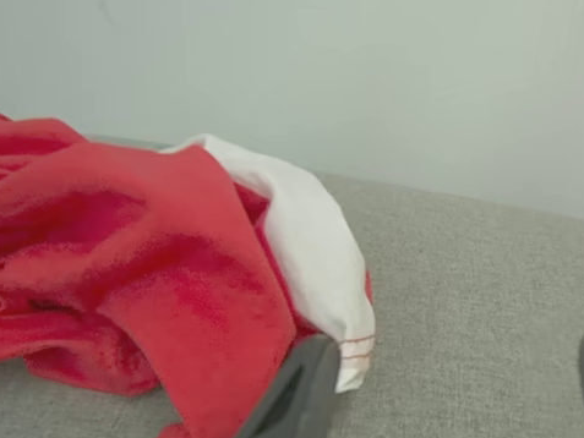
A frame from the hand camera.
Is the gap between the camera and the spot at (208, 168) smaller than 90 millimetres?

No.

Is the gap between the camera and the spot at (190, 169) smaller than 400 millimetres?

Yes.

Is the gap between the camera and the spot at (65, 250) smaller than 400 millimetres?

Yes.

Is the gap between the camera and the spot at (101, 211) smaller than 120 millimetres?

No.

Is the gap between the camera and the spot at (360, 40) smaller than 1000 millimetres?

Yes.

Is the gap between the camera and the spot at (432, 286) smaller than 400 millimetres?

Yes.

